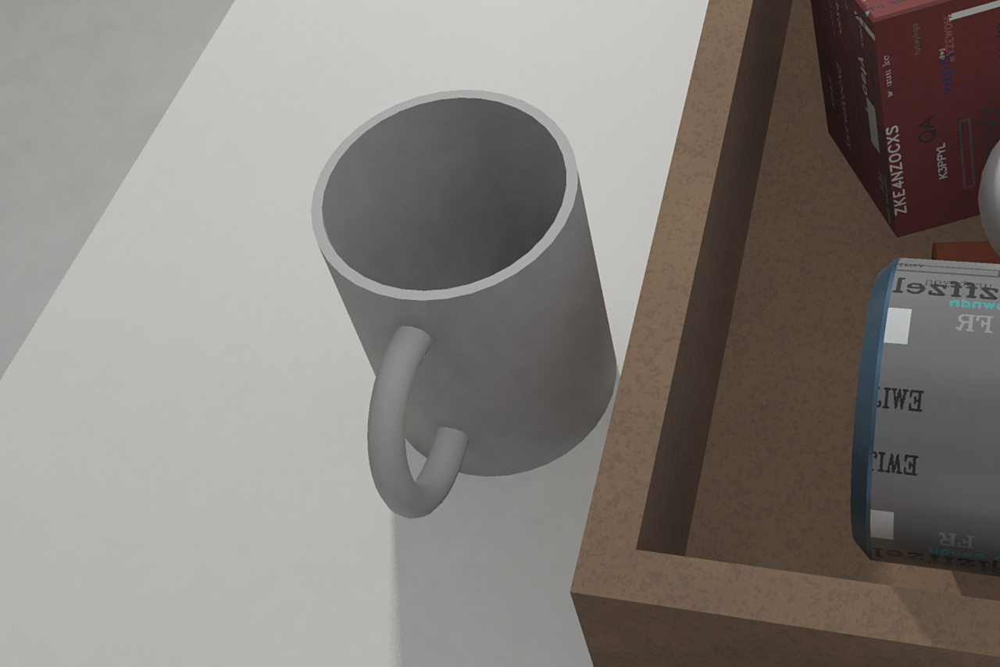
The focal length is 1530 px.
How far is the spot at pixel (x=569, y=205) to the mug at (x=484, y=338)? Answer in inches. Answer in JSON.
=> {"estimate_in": 1.6}
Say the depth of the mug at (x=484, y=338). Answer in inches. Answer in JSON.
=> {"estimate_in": 15.9}
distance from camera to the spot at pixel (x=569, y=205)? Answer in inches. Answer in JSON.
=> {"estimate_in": 15.7}
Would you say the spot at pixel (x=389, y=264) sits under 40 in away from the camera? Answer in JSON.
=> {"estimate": true}
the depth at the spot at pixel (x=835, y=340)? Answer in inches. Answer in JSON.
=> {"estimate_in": 18.3}
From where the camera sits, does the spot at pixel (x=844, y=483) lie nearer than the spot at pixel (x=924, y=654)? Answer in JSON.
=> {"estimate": false}
